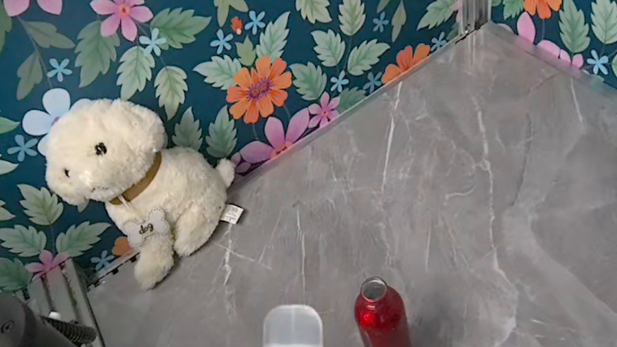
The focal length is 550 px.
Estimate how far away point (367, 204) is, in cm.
71.2
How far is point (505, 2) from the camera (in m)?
0.818
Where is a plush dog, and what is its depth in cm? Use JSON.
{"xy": [114, 164], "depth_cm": 64.0}
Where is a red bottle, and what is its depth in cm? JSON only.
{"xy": [379, 306], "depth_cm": 49.5}
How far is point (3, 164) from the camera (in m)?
0.670
